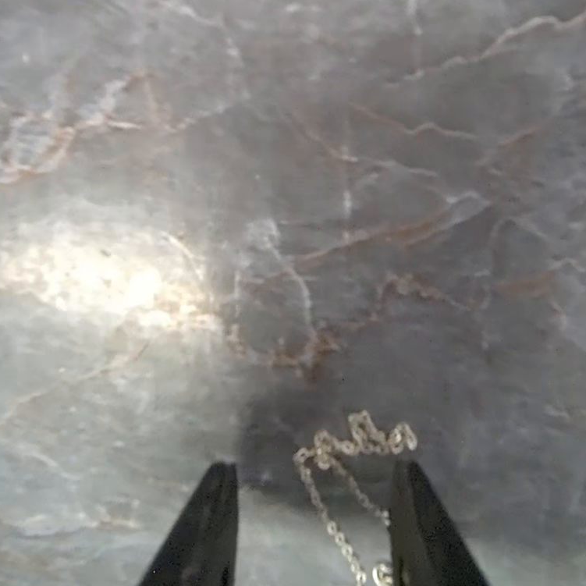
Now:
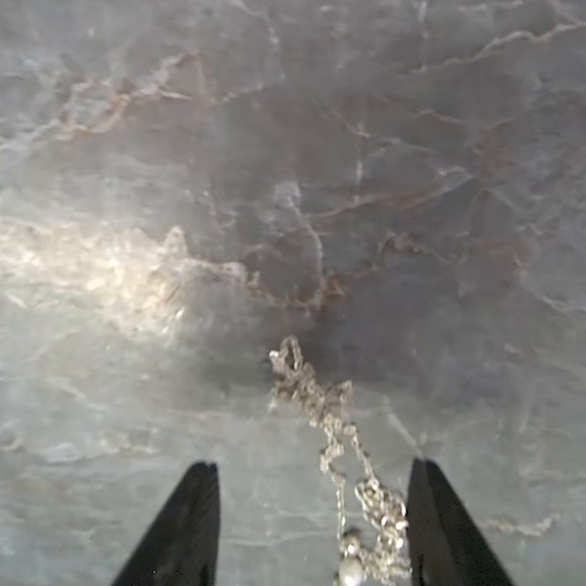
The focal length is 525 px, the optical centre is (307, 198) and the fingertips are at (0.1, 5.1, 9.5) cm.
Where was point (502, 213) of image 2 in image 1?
[531, 246]
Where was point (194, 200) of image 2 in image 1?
[156, 244]
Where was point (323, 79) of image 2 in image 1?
[295, 95]
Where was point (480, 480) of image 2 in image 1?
[523, 568]
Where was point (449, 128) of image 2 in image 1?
[457, 144]
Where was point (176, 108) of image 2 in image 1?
[127, 139]
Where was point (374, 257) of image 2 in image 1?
[374, 305]
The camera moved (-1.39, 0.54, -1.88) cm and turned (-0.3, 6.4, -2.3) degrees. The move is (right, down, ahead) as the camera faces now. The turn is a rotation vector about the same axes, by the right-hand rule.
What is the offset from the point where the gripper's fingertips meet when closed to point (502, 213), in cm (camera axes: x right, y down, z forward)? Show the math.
In image 1: (531, 246)
Lens distortion: small
With the camera's turn undone = (531, 246) rotated by (0.3, -6.4, 2.3) degrees = (463, 249)
Disparity in x = 463 - 502 = -39 px
Pixels from centre = 463 - 307 = 156 px
Depth = (focal length · move right - pixels from centre · move ahead) / disparity = (525 · (-1.39) - 156 · (-1.88)) / (-39) = (-729.75 - (-293.28)) / (-39) = -436.47 / (-39) = 11.2 cm
Right of the camera = (x - centre x) · depth / focal length = (502 - 307) · 11.2 / 525 = 4.2 cm
Down from the camera = (y - centre y) · depth / focal length = (213 - 198) · 11.2 / 525 = 0.3 cm
From the fingertips = (right, down, depth) - fingertips = (4.2, 0.3, 11.2) - (0.1, 5.1, 9.5) = (4.1, -4.8, 1.7) cm
Between the fingers? no
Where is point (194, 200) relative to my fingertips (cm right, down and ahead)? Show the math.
In image 1: (156, 244)
Lens distortion: small
With the camera's turn undone = (156, 244) rotated by (0.3, -6.4, 2.3) degrees = (88, 235)
Disparity in x = 88 - 194 = -106 px
Pixels from centre = 88 - 307 = -219 px
Depth = (focal length · move right - pixels from centre · move ahead) / disparity = (525 · (-1.39) - (-219) · (-1.88)) / (-106) = (-729.75 - 411.72) / (-106) = -1141.47 / (-106) = 10.8 cm
Right of the camera = (x - centre x) · depth / focal length = (194 - 307) · 10.8 / 525 = -2.3 cm
Down from the camera = (y - centre y) · depth / focal length = (200 - 198) · 10.8 / 525 = 0.0 cm
From the fingertips = (right, down, depth) - fingertips = (-2.3, 0.0, 10.8) - (0.1, 5.1, 9.5) = (-2.4, -5.1, 1.3) cm
Between the fingers? no
